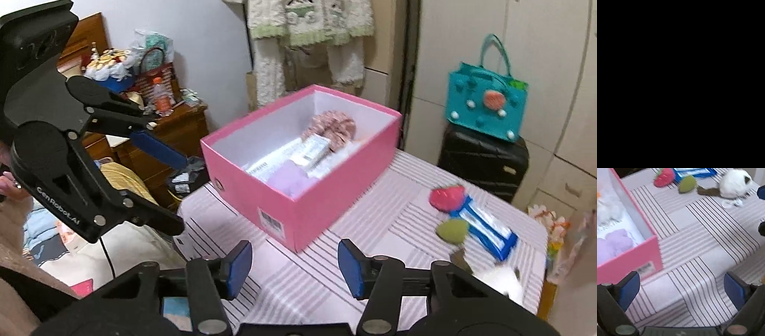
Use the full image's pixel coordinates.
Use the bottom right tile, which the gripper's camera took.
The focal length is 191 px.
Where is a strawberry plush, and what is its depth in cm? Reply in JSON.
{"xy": [664, 176], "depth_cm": 49.9}
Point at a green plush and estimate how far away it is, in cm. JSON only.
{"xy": [687, 184], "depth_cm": 48.5}
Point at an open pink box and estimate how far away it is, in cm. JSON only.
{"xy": [617, 262], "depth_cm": 26.3}
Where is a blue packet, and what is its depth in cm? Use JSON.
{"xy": [694, 171], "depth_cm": 53.4}
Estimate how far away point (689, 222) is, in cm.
43.9
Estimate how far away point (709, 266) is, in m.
0.367
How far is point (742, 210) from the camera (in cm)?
45.8
